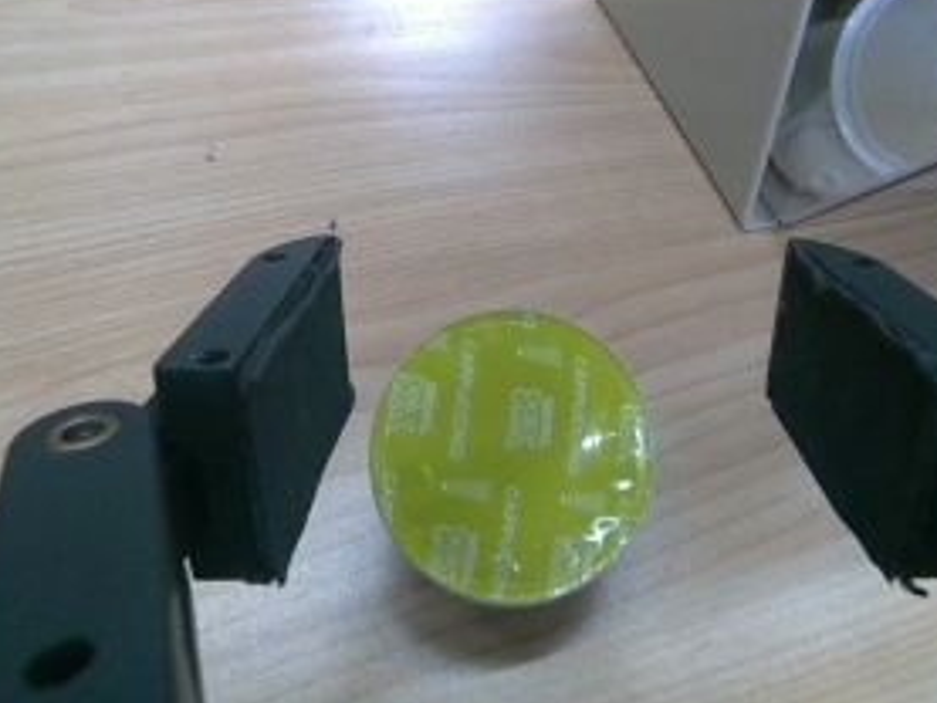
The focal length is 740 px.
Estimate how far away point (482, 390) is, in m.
0.135
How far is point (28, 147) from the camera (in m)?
0.213
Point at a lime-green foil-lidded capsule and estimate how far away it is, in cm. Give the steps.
Position in the image: (512, 457)
Edge pixels: (425, 342), (598, 572)
Apparent span = sqrt((598 - 425)^2 + (572 - 342)^2) = 288 px
Actual span ≈ 5.3 cm
Depth = focal length * actual span / apparent span = 740 * 5.3 / 288 = 13.6 cm
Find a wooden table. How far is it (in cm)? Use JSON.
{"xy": [52, 99], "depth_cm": 22.6}
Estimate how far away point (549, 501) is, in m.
0.134
